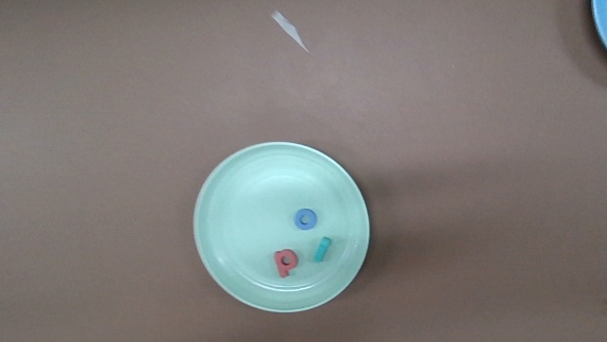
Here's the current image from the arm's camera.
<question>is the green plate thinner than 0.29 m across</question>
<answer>yep</answer>
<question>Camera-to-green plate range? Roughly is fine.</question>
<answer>0.47 m</answer>
